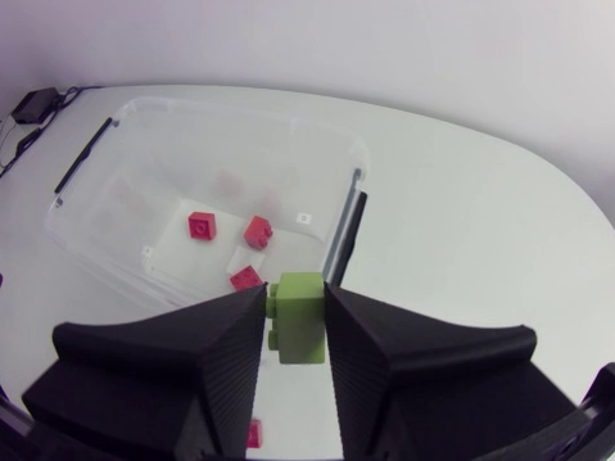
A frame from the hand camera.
What's the front-to-back distance from point <78, 225> to point <258, 245>, relative to the camera?
Answer: 11.4 centimetres
How far away from the viewer does point <293, 109> sit?
Answer: 50.0 centimetres
the depth at point <139, 23>?
Answer: 41.9 centimetres
